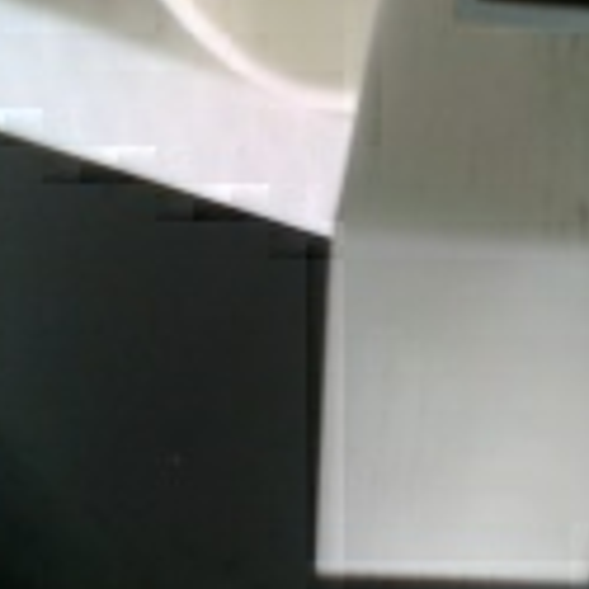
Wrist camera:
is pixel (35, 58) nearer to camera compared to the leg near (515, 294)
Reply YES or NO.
NO.

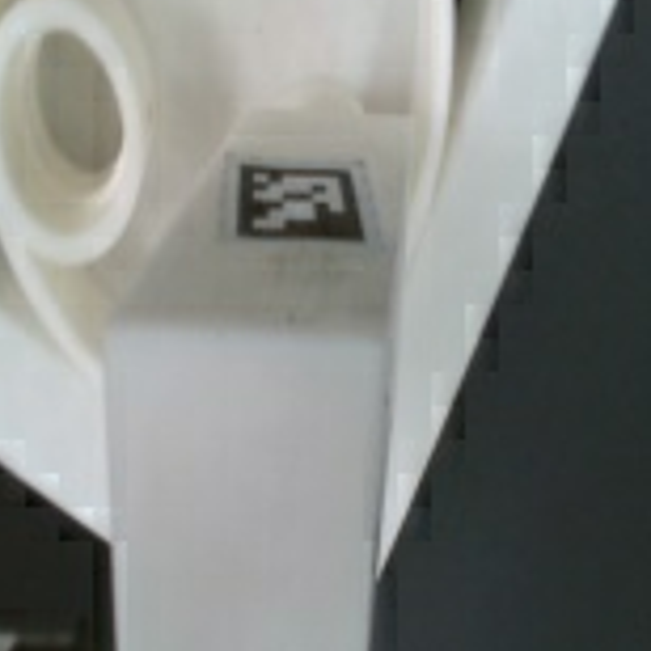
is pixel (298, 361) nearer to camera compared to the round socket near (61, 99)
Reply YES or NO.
YES.

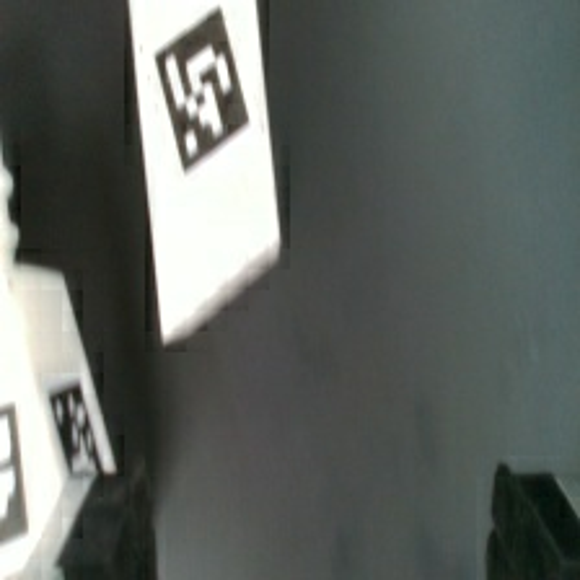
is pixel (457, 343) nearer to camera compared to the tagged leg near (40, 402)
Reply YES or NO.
NO.

